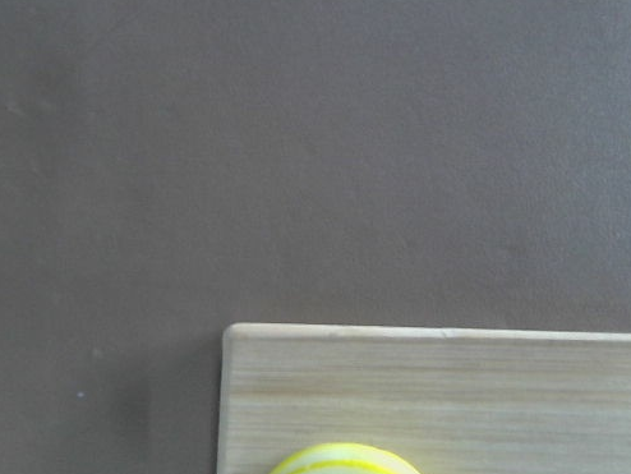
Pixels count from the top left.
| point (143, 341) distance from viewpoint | 193mm. |
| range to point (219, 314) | 194mm. |
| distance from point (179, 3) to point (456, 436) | 170mm. |
